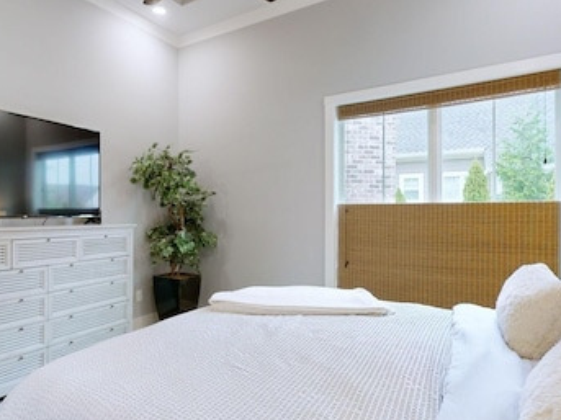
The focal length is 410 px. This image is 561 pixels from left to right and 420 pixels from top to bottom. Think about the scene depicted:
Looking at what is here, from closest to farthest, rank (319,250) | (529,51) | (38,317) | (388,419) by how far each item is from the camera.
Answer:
(388,419), (38,317), (529,51), (319,250)

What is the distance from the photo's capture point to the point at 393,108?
3.37 metres

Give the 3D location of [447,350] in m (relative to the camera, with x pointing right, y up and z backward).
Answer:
(0.57, -0.50, -1.55)

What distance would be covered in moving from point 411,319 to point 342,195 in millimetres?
1769

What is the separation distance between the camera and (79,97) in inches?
130

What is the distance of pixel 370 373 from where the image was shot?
1306 mm

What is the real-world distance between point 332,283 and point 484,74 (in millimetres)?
1882

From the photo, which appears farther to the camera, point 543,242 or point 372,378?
point 543,242

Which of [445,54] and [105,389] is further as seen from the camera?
[445,54]

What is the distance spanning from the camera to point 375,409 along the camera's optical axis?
108 cm

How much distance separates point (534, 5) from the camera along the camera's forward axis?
2933 mm

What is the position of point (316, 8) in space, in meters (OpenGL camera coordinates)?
(0.28, 1.73, -3.65)

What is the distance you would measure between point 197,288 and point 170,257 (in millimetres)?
426

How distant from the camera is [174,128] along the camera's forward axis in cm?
431

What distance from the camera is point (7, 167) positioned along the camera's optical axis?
252 centimetres

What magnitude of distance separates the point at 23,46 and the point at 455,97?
319 centimetres

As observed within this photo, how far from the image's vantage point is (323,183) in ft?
11.8

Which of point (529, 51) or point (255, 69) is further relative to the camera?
point (255, 69)

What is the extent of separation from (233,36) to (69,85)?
1651 millimetres

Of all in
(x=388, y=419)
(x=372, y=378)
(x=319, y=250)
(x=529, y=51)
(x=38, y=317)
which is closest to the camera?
(x=388, y=419)

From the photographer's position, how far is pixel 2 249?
2276mm

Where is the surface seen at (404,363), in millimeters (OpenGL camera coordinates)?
(389, -498, -1393)

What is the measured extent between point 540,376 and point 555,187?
2354 mm
